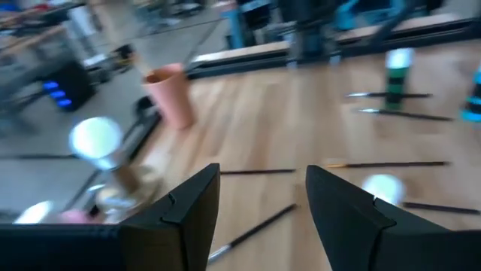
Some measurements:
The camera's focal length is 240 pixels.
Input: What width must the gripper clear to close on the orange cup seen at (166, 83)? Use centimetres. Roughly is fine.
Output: approx. 7 centimetres
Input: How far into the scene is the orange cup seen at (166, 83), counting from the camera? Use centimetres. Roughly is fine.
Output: approx. 46 centimetres
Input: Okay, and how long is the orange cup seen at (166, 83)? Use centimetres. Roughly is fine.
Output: approx. 13 centimetres
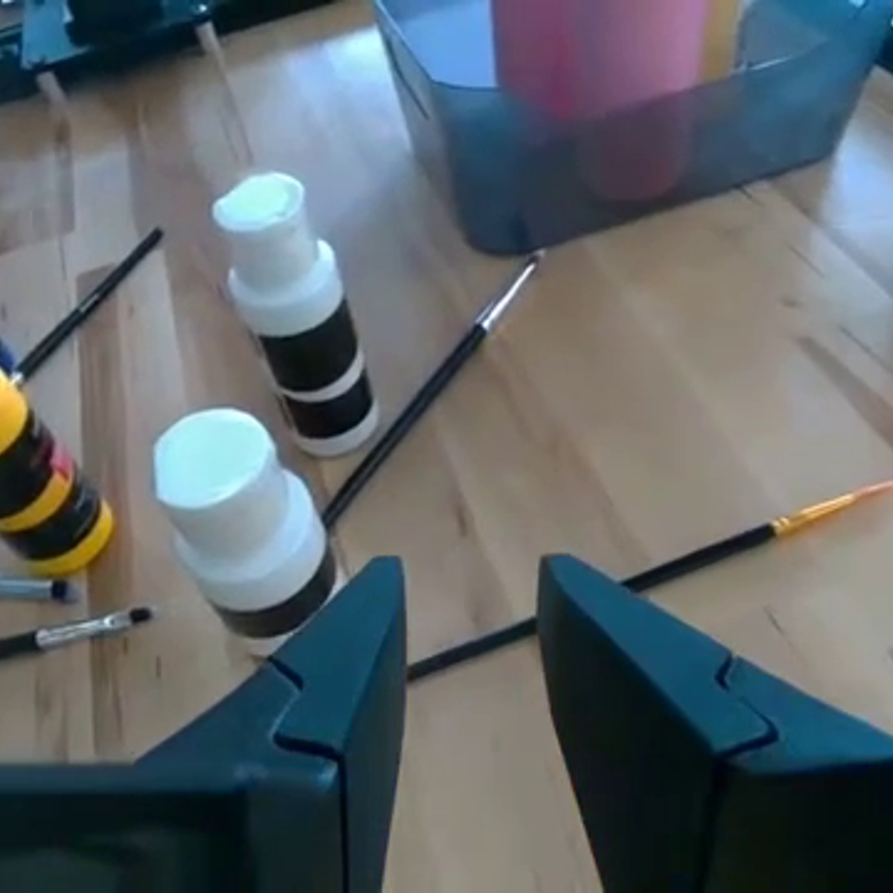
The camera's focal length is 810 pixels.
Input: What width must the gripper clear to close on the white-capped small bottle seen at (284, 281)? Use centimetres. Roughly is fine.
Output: approx. 3 centimetres
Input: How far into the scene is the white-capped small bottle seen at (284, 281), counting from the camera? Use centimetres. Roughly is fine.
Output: approx. 23 centimetres
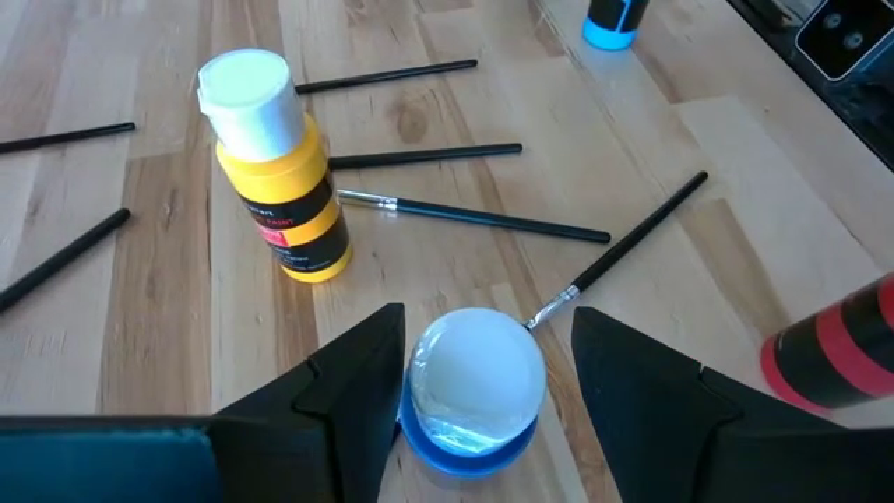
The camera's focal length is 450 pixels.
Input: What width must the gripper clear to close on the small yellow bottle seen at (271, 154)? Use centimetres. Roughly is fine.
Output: approx. 3 centimetres
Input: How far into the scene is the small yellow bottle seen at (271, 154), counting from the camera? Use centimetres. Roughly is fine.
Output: approx. 14 centimetres
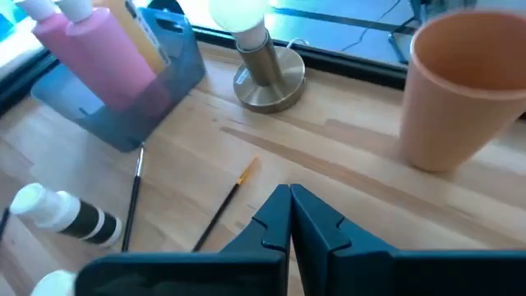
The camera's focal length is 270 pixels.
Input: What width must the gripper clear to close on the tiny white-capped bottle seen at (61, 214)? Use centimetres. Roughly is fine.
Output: approx. 3 centimetres
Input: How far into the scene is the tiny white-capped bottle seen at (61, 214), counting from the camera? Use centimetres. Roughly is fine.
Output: approx. 23 centimetres
